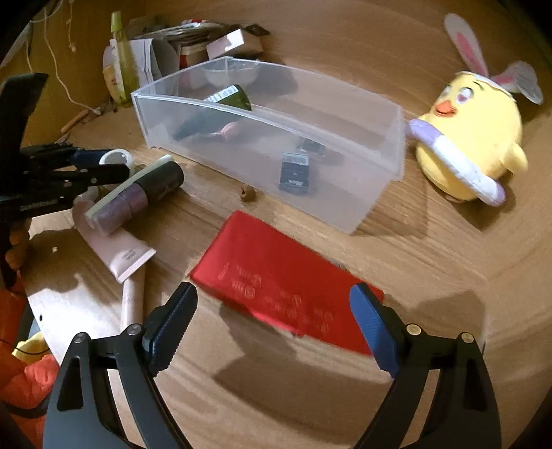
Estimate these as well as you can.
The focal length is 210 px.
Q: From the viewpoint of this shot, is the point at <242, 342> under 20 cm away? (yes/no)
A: Yes
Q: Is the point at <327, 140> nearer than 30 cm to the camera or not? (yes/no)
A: Yes
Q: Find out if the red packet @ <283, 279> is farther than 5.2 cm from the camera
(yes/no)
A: Yes
